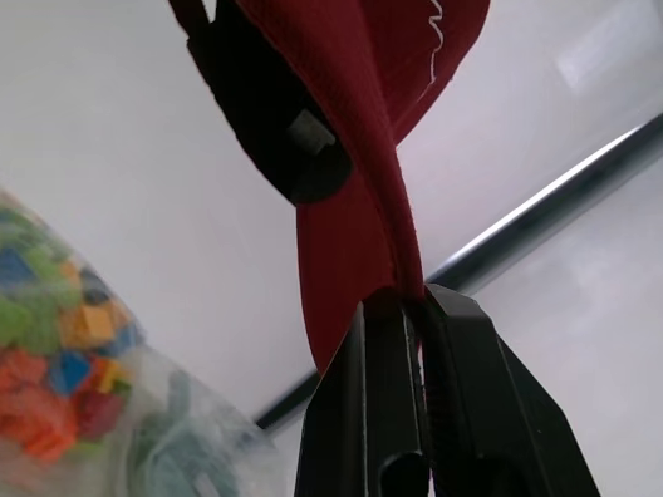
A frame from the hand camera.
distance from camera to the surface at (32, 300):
43.1 centimeters
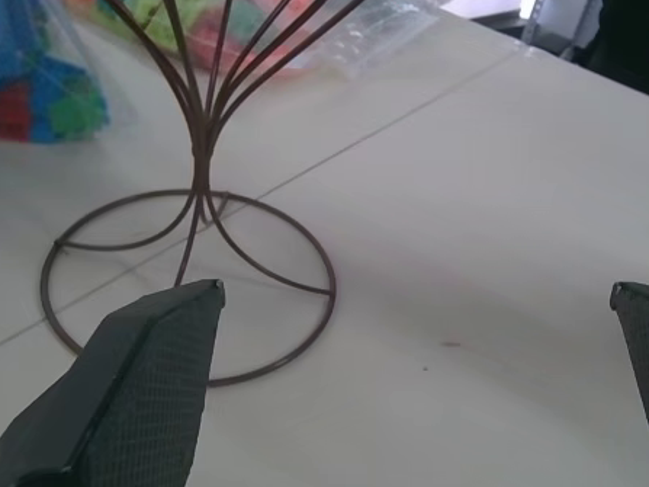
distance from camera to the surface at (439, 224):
40.1 centimeters
